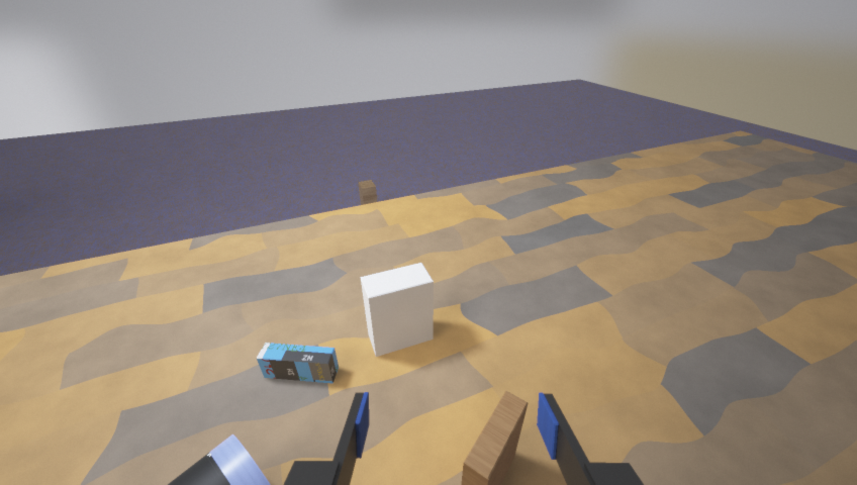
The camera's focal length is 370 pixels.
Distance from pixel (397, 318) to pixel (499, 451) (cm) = 15.6
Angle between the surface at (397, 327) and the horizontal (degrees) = 90
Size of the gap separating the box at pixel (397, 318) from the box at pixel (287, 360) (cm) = 3.6
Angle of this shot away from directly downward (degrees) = 56
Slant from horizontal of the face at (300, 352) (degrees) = 0
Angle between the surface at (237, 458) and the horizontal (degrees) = 1
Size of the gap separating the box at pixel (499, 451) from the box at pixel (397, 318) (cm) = 11.8
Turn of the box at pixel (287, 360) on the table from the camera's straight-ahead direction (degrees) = 84
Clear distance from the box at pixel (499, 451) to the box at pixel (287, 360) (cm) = 14.7
